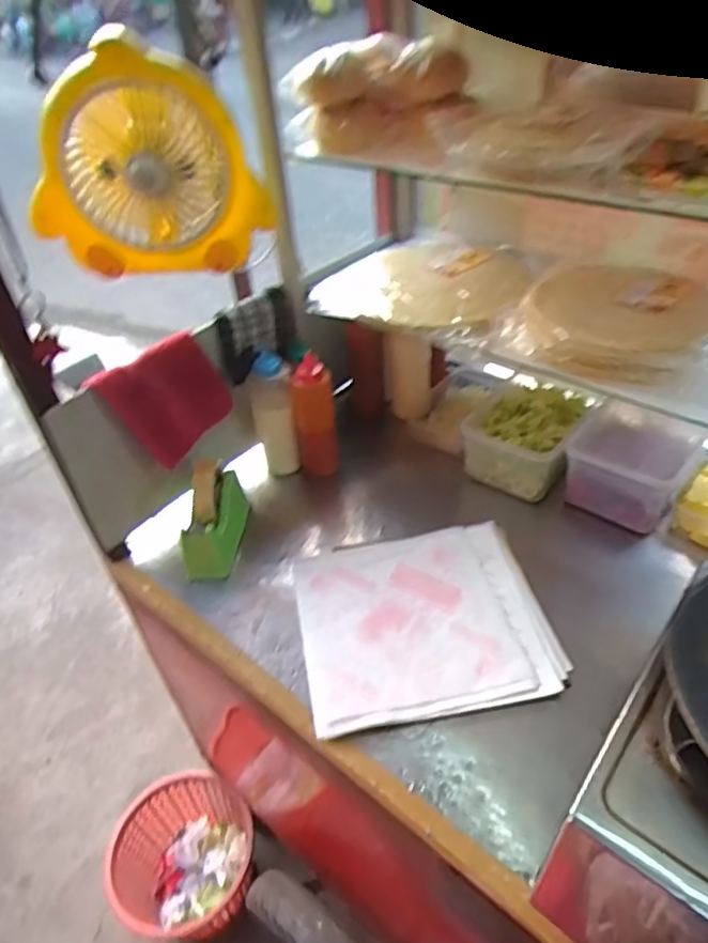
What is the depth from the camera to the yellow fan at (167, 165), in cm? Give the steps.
Edges: (117, 23), (117, 278)
Real size parallel to the image plane ≈ 30.3 cm
Size in pixels = 278 − 23 = 255 px
Focal length ≈ 610 px
Distance from the camera = focal length × real size / size in pixels = 610 × 30.3 / 255 = 72.5 cm
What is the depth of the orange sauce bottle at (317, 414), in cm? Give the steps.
Edges: (307, 351), (319, 476)
Real size parallel to the image plane ≈ 19.1 cm
Size in pixels = √((319 − 307)² + (476 − 351)²) = 126 px
Distance from the camera = focal length × real size / size in pixels = 610 × 19.1 / 126 = 92.5 cm
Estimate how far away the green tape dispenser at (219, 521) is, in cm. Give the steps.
Edges: (217, 465), (194, 580)
Real size parallel to the image plane ≈ 16.4 cm
Size in pixels = √((217 − 194)² + (580 − 465)²) = 117 px
Distance from the camera = focal length × real size / size in pixels = 610 × 16.4 / 117 = 85.5 cm
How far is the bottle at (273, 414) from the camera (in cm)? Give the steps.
Edges: (265, 351), (279, 477)
Real size parallel to the image plane ≈ 19.5 cm
Size in pixels = √((279 − 265)² + (477 − 351)²) = 127 px
Distance from the camera = focal length × real size / size in pixels = 610 × 19.5 / 127 = 93.7 cm
